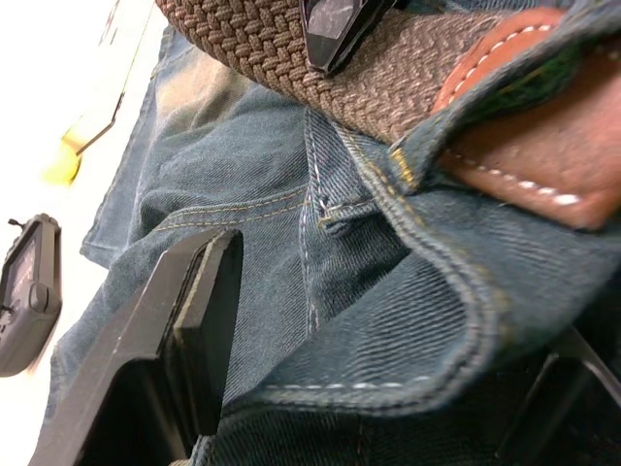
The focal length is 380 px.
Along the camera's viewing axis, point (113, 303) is 7 inches out.
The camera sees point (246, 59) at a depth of 5 inches.
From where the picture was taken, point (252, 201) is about 6 inches away.
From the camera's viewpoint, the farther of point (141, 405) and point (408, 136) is point (408, 136).
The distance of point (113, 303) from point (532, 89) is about 7 inches.
